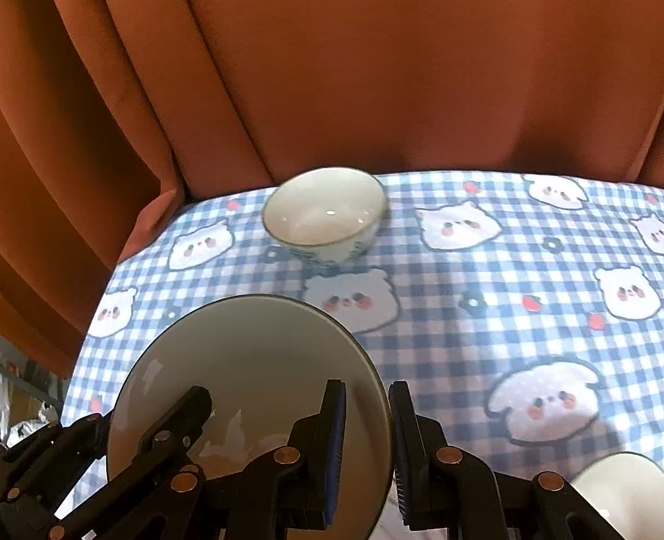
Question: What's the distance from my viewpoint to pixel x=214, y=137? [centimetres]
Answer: 40

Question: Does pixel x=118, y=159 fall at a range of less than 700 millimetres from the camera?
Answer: Yep.

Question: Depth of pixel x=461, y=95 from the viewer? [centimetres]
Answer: 35

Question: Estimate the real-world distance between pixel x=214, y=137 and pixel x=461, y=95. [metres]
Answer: 0.32

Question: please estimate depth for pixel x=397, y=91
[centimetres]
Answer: 35

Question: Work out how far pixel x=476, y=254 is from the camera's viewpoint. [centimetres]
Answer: 34

